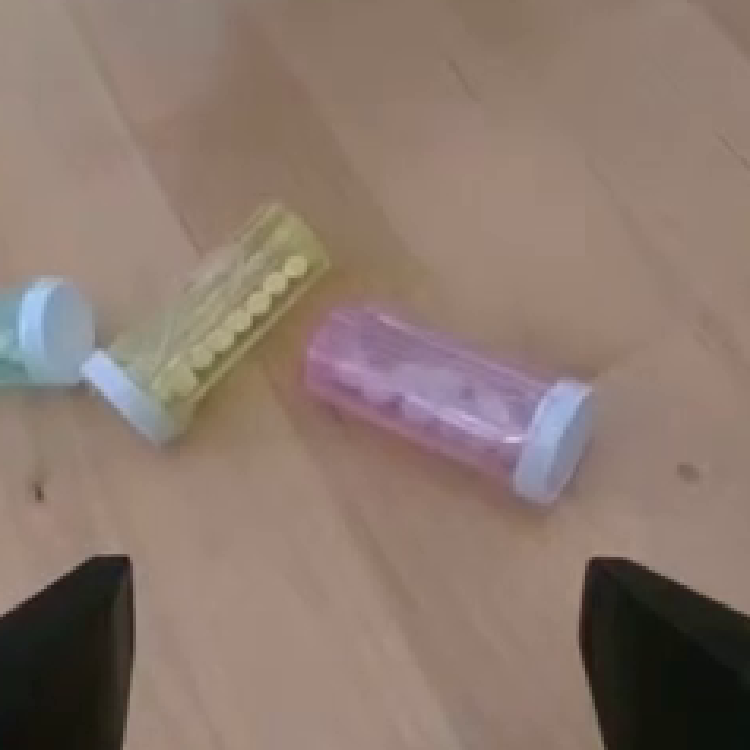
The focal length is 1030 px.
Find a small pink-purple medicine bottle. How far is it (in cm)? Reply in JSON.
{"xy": [504, 416], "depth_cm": 21.4}
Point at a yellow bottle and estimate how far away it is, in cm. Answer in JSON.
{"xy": [166, 359], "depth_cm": 24.4}
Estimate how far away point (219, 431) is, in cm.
25.3
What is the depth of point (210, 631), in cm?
23.6
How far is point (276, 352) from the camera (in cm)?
25.7
